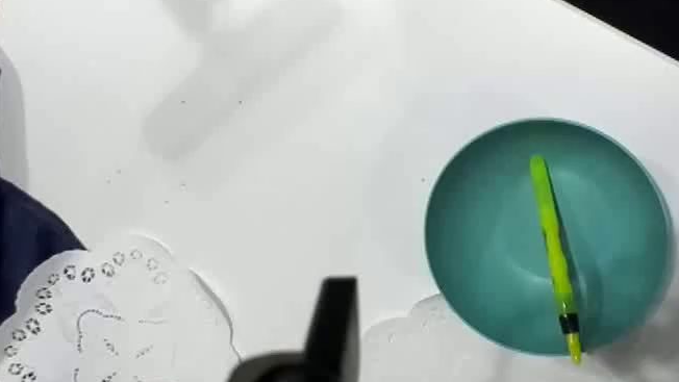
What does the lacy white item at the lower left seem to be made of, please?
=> It looks like paper.
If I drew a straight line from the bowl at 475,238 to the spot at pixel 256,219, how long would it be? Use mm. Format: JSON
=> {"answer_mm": 194}
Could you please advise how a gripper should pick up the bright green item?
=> Close the gripper gently across its narrow barrel, then lift it straight up so that it doesn't catch on anything around it.
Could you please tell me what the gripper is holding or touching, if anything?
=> The gripper doesn't appear to be holding or touching anything in view.
